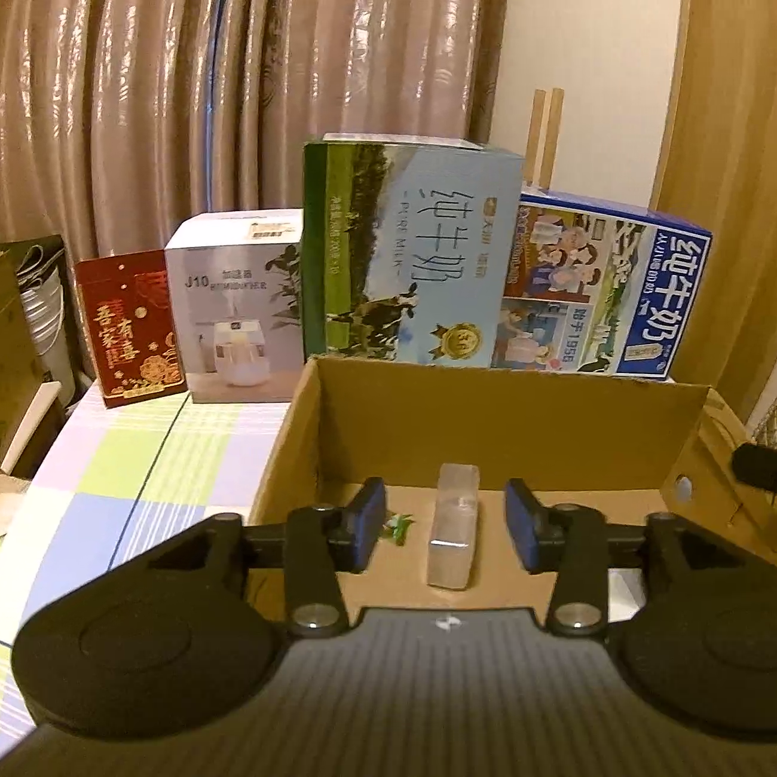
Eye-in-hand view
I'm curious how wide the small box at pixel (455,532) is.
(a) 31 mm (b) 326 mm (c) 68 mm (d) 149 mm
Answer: a
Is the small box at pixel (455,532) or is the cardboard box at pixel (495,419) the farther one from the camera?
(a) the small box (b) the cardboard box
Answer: b
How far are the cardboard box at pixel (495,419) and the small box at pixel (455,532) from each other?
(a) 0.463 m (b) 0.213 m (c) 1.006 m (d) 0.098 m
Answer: d
